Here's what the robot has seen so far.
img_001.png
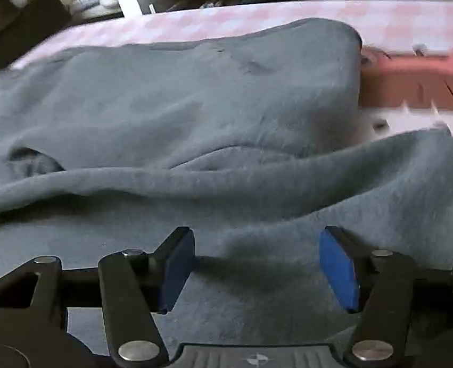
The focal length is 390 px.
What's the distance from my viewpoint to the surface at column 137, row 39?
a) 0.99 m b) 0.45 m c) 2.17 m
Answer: b) 0.45 m
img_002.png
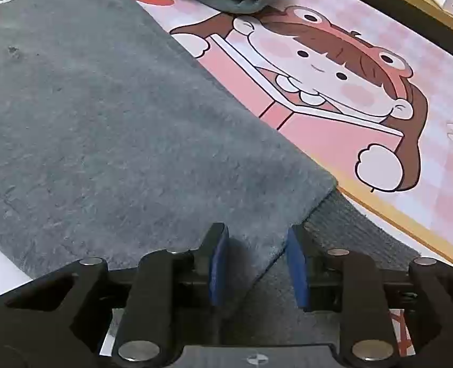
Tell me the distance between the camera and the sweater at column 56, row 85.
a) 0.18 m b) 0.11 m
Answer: a) 0.18 m
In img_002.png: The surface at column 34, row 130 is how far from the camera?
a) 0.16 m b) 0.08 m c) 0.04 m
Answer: a) 0.16 m
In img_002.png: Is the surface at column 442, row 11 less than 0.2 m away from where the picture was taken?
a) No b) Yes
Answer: a) No
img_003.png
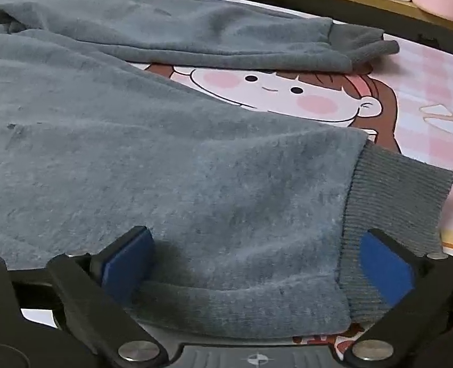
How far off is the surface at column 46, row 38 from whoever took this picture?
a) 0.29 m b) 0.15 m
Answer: a) 0.29 m
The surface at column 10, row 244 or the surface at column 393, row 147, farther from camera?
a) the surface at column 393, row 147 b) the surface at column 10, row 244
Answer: a) the surface at column 393, row 147
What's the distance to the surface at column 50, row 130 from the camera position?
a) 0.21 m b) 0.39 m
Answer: a) 0.21 m
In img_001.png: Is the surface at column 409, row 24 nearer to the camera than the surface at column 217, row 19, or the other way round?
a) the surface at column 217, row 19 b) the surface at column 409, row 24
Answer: b) the surface at column 409, row 24
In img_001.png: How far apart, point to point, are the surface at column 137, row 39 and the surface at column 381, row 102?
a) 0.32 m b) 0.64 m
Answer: a) 0.32 m
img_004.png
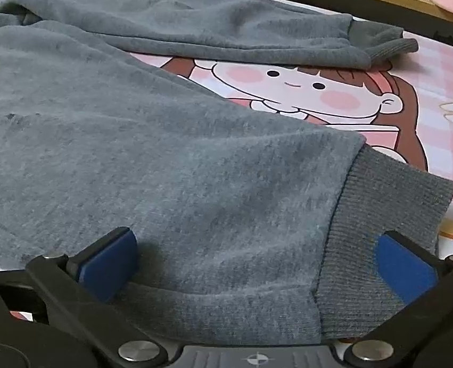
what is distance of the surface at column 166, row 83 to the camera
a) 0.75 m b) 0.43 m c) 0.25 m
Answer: c) 0.25 m
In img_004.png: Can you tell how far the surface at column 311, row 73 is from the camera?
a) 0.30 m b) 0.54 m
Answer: a) 0.30 m
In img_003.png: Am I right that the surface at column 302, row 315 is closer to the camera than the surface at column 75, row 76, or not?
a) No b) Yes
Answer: b) Yes
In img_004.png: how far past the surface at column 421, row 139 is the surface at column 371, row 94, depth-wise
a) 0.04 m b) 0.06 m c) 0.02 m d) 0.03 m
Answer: a) 0.04 m
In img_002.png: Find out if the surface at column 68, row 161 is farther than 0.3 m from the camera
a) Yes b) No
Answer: b) No
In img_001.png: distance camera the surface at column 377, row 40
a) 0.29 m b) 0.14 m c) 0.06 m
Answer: a) 0.29 m
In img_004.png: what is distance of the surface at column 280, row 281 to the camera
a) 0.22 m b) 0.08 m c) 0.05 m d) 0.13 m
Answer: d) 0.13 m
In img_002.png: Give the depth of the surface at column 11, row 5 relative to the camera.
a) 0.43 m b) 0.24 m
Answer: b) 0.24 m
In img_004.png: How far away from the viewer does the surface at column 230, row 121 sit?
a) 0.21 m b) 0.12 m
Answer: a) 0.21 m
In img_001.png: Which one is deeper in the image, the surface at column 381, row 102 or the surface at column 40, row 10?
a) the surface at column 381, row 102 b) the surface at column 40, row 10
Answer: b) the surface at column 40, row 10
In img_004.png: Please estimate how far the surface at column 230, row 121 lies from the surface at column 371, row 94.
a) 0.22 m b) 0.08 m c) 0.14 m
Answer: c) 0.14 m
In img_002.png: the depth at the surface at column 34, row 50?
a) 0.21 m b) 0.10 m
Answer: a) 0.21 m
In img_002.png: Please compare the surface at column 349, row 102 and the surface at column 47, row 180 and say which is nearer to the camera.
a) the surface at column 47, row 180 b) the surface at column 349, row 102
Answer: a) the surface at column 47, row 180
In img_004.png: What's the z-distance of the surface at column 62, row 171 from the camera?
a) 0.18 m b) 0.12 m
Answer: a) 0.18 m
